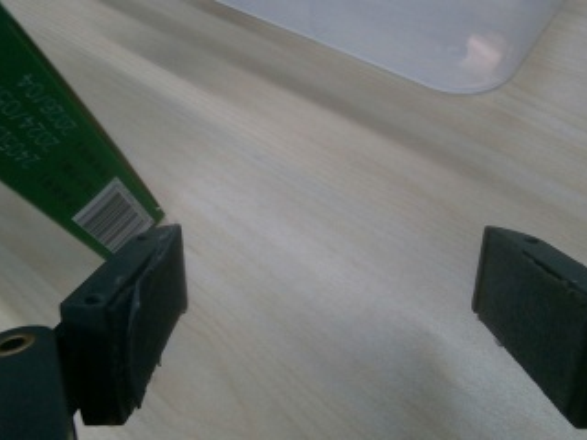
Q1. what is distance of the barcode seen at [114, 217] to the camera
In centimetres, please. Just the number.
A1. 13.6

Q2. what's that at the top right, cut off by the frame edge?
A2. It's a translucent plastic container with a rounded corner.

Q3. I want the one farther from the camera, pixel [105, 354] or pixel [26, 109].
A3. pixel [26, 109]

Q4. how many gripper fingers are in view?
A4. Two fingers

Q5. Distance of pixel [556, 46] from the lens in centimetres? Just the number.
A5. 19.8

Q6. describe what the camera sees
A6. Two dark gripper jaws are open over a light wood-grain table, with a green printed box on the left and part of a clear plastic container at the top.

